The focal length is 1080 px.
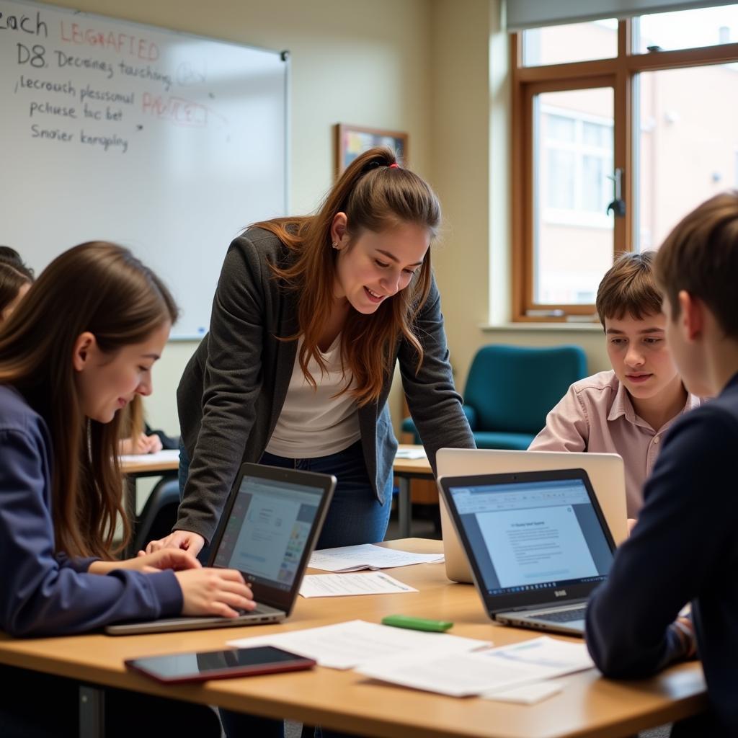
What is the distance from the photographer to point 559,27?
588 cm

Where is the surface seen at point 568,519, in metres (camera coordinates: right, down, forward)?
(0.30, 0.23, 1.65)

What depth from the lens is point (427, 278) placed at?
2156 millimetres

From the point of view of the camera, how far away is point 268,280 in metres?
2.03

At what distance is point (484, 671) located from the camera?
129 centimetres

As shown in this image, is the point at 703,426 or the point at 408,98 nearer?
the point at 703,426

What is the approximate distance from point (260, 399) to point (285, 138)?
3.51m

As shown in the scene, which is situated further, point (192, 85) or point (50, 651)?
point (192, 85)

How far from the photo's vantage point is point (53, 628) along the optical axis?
1.44m

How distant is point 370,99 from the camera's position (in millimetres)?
5820

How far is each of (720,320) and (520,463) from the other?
60 cm

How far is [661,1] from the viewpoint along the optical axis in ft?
17.6

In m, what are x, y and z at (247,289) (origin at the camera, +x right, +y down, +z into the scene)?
(-0.22, -0.15, 2.01)

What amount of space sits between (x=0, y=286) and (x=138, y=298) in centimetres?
121

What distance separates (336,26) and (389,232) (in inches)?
156

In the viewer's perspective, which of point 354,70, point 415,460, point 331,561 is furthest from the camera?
point 354,70

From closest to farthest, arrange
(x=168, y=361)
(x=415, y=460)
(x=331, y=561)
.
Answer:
(x=331, y=561), (x=415, y=460), (x=168, y=361)

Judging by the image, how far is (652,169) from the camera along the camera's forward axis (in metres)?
5.67

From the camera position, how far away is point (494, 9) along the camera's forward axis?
5883mm

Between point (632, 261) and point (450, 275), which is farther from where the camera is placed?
point (450, 275)

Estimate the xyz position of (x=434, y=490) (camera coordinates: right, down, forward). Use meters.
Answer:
(0.33, 0.60, 5.38)

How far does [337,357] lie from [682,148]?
4063 mm

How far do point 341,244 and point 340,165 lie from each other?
3706 millimetres
